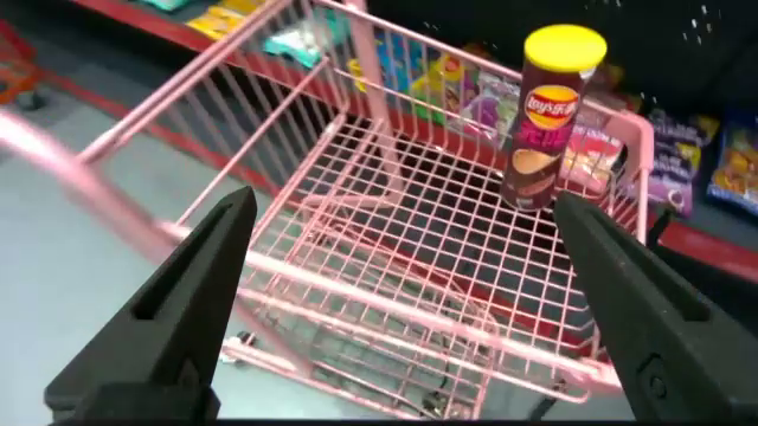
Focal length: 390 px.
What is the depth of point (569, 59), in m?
0.347
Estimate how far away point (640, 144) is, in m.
0.406
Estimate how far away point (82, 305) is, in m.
1.006
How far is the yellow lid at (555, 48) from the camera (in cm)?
34.2
